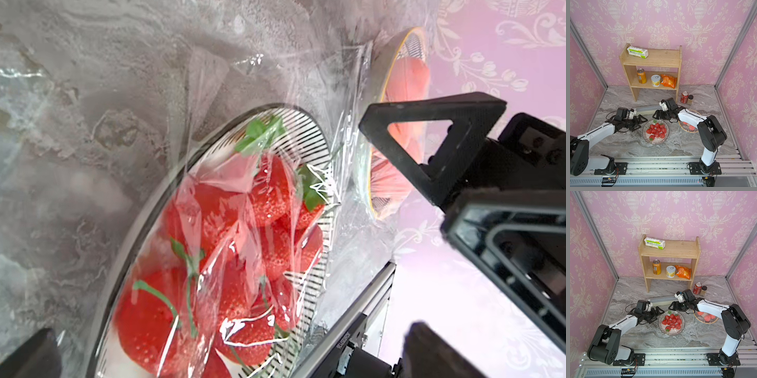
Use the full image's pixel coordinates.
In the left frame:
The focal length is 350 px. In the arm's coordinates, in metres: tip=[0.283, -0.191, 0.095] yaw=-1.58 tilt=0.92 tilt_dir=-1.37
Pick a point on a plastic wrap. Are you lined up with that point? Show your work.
Plastic wrap: pixel (258, 225)
Where the gripper would land if lowered straight down: (132, 273)
Error right in the image ~ 0.077 m
Error up in the image ~ -0.017 m, ignoring height (the point only appears above the landing spot because of the viewpoint)
Image right, in the arm's axes = (cos(yaw), sin(yaw)) = (cos(-1.58), sin(-1.58)) = (-0.009, -1.000)
Image up, in the arm's axes = (-sin(yaw), cos(yaw)) = (1.000, -0.009)
Move = error right * image right + error up * image up = 0.077 * (-0.009, -1.000) + (-0.017) * (1.000, -0.009) = (-0.018, -0.077) m
Target = tip + move = (0.283, -0.191) + (-0.018, -0.077) = (0.265, -0.268) m
Distance to move = sqrt((-0.018)**2 + (-0.077)**2) = 0.079 m
Lined up (within 0.02 m)? 0.079 >= 0.02, so no
